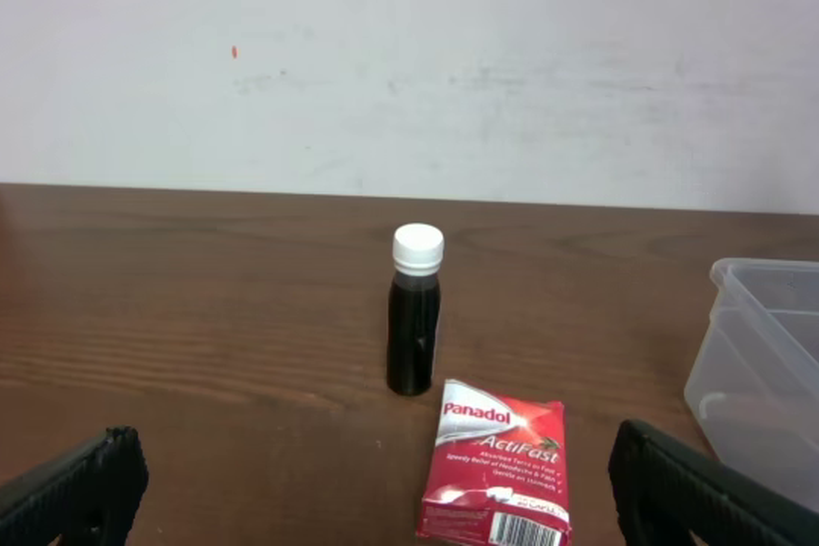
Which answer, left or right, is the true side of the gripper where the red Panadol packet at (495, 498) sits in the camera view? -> Right.
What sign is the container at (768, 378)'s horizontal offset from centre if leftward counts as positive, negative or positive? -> Negative.
